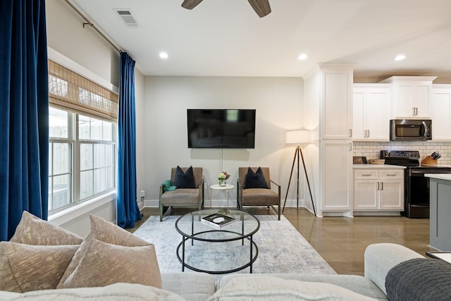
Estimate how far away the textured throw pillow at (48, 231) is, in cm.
94.6
